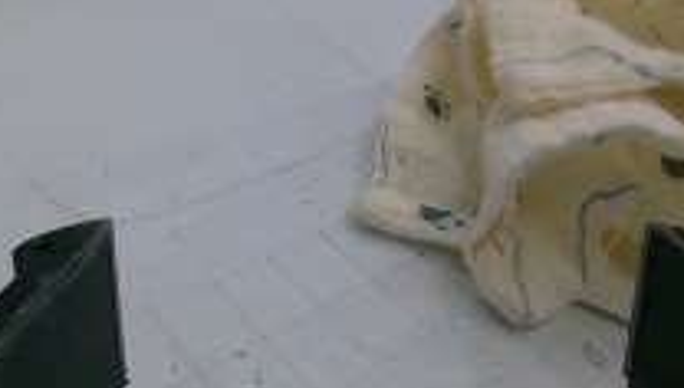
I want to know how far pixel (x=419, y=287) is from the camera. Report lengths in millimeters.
Around 209 millimeters
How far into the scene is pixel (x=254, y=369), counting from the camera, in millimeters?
Around 176 millimeters
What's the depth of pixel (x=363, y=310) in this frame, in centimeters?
Around 19.8 centimeters
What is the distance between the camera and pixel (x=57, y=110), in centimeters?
Around 25.3 centimeters
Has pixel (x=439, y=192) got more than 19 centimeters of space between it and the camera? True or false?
True
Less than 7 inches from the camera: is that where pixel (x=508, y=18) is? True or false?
False
